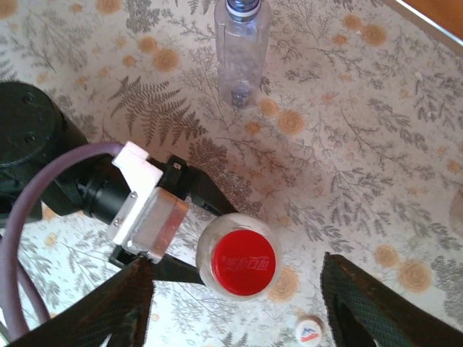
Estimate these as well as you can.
<question>To sit in the horizontal centre of the image, should the white cap at (309, 330) move right or left?</question>
<answer>Left</answer>
<question>The white cap at (309, 330) needs to end up where the bluish bottle at (241, 50) is; how far left/right, up/down and forward/back should it go by the camera's axes? Answer in centimeters. Round it.</question>
<answer>Left: 8 cm, up: 31 cm, back: 4 cm</answer>
<question>Is the bluish bottle at (241, 50) a place that the red cap at (245, 264) reaches by moving closer to the camera or farther from the camera?</question>
<answer>Farther</answer>
<question>Down or up in the picture: which way must the red cap at (245, 264) go to end up at the white cap at (309, 330)?</question>
<answer>Down</answer>
